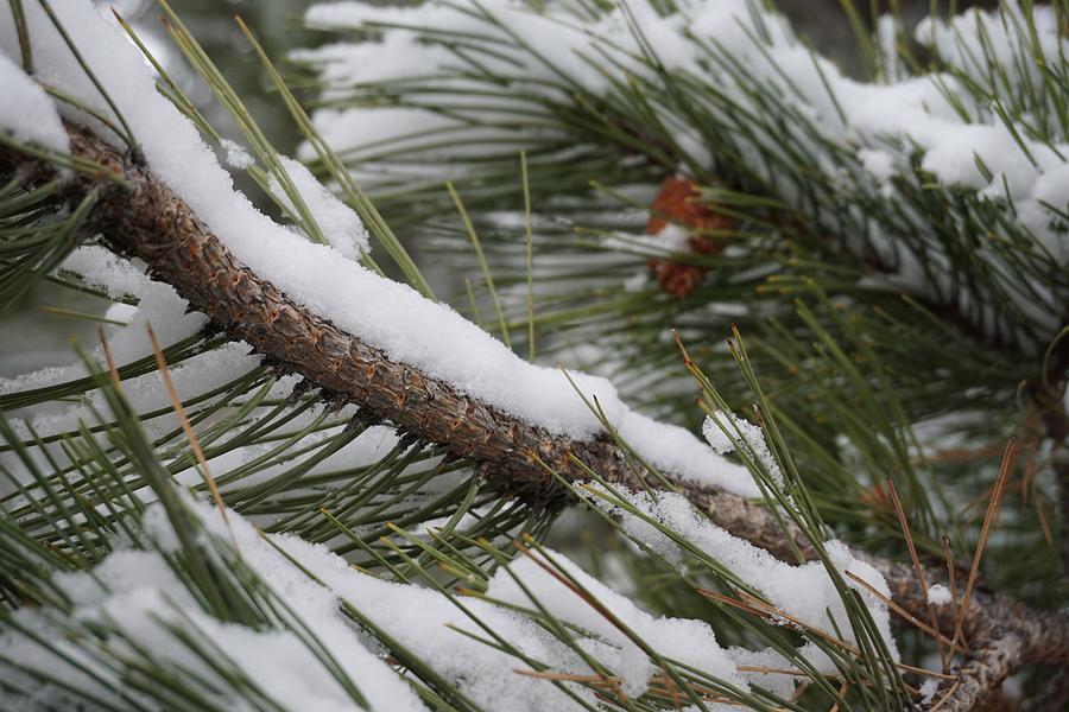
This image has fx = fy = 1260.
Measured from the camera, the reddish brown pine cone at (688, 217) is 66.3 cm away.
The nearer to the camera, of the pine needle at (984, 533) and the spot at pixel (716, 341), is the pine needle at (984, 533).
From the camera's viewpoint, the closer of the spot at pixel (665, 77) and the spot at pixel (552, 241) is the spot at pixel (665, 77).
The estimated depth of the spot at pixel (170, 204) from the camera is 40.1 cm.
